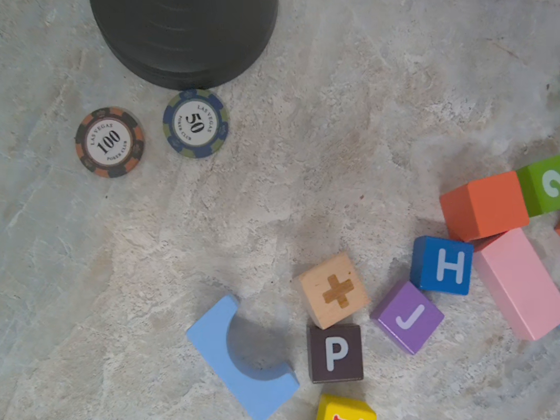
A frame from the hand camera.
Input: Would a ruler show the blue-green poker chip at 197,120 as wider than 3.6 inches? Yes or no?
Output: No
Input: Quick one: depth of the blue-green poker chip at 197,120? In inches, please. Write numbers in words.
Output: Eight inches
